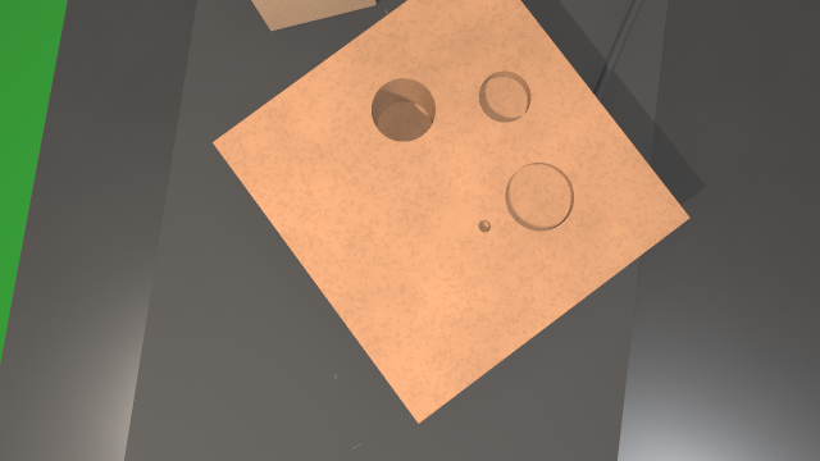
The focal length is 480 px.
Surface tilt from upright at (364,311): 90 deg
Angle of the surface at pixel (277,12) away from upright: 0 deg
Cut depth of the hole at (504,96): 8 mm
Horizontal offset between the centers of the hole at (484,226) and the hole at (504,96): 72 mm
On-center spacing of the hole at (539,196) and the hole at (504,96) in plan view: 58 mm
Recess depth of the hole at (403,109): 40 mm
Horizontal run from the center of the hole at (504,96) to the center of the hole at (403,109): 56 mm
